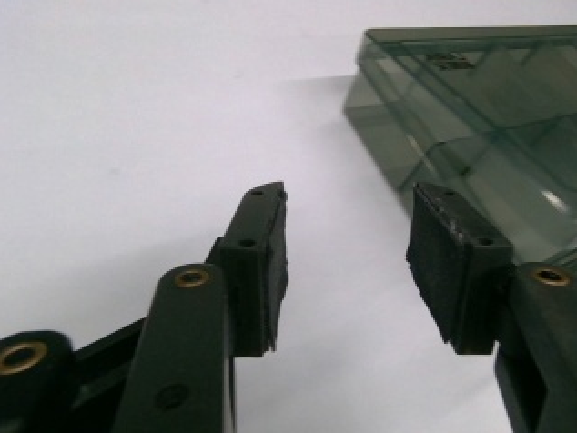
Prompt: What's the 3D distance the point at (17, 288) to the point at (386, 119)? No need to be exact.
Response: 164 millimetres

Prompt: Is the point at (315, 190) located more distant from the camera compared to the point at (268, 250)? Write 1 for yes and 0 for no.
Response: 1

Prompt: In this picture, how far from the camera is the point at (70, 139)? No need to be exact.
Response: 176 millimetres

